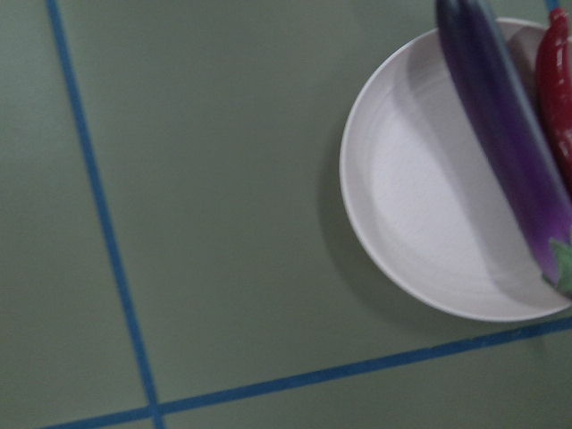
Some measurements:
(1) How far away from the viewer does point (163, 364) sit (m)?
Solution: About 0.333 m.
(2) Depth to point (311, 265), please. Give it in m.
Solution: About 0.327 m.
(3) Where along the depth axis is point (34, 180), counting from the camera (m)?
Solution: About 0.343 m.
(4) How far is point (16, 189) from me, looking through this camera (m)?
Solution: About 0.341 m.
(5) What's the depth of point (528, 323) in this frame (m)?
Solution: About 0.325 m.
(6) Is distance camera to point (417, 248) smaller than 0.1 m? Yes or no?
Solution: No.
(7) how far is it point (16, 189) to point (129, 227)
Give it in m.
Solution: About 0.100 m.
